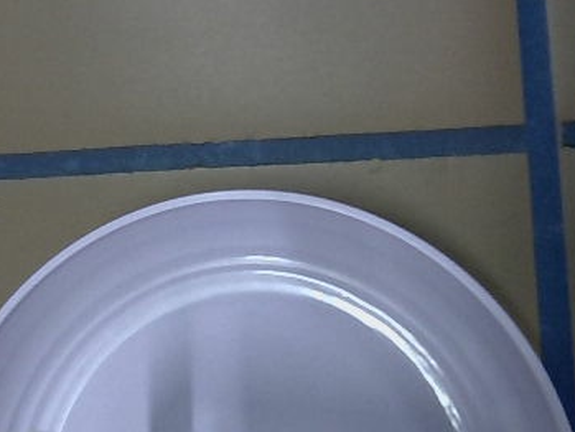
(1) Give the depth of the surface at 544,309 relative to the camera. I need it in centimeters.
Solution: approx. 25 centimeters
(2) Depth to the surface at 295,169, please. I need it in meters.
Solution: approx. 0.27 meters
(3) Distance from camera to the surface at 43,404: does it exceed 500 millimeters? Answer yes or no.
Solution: no
